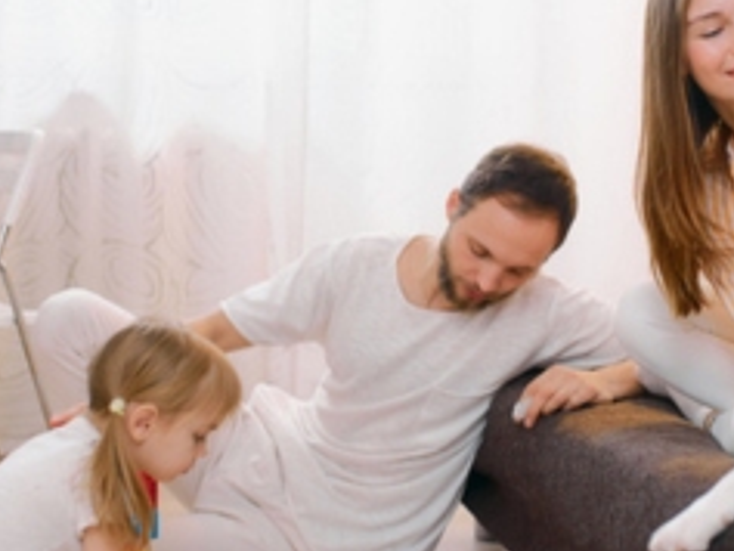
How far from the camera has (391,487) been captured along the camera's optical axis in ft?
7.71

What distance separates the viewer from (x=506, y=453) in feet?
7.29

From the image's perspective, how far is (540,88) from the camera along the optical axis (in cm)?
348

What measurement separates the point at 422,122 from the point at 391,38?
204 mm

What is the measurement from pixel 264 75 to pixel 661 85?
1.50 m

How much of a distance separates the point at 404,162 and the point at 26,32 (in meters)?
0.87

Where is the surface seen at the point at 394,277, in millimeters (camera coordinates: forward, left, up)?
(2380, -45, -2)

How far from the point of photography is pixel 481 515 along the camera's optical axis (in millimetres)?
2405

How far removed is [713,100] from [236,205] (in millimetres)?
1491

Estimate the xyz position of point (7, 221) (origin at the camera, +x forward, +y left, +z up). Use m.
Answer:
(2.83, 0.65, 0.10)

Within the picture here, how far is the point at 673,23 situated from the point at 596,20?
1481 mm

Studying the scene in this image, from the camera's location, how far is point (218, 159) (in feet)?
11.0

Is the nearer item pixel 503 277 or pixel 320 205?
pixel 503 277

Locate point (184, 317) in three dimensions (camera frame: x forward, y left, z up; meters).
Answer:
(3.41, 0.40, -0.09)

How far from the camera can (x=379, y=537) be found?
2.35m

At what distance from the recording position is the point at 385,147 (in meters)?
3.46

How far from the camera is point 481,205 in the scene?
2.18 m

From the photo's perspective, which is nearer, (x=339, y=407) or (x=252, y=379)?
(x=339, y=407)

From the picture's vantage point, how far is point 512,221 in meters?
2.15

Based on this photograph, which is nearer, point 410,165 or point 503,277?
point 503,277

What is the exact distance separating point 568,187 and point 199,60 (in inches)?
53.8
